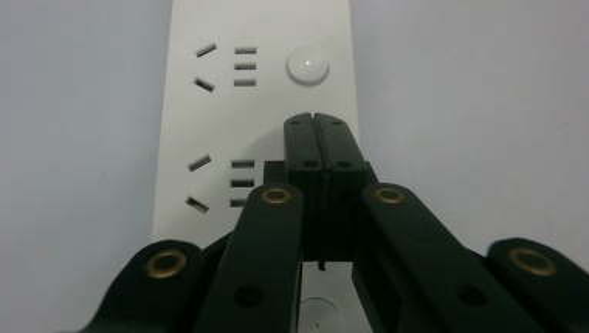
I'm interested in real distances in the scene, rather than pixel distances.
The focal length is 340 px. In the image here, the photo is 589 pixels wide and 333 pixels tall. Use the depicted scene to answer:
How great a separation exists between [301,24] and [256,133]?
4.7cm

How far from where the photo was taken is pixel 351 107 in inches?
4.69

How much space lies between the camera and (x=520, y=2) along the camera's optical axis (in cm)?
16.4

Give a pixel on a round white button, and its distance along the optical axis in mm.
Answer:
(307, 65), 121 mm

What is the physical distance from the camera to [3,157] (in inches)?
5.65

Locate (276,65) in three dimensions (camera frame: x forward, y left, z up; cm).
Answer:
(12.3, 0.7, 3.7)

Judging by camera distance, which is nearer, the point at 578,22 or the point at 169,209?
the point at 169,209

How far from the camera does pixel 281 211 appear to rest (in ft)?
0.23

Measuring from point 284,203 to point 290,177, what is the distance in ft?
0.03

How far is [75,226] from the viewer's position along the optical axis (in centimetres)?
13.6

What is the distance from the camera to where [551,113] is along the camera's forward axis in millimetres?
149

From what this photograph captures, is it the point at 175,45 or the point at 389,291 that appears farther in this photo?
the point at 175,45

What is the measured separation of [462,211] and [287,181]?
0.301 feet

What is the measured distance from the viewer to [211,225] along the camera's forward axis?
10.7 cm

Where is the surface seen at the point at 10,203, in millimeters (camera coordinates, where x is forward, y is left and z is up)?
(138, 119, -16)

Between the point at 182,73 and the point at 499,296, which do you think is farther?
the point at 182,73

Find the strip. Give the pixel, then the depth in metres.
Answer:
(261,90), 0.120 metres

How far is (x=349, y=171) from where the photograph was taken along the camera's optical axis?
0.08 meters

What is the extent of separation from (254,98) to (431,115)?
81 millimetres
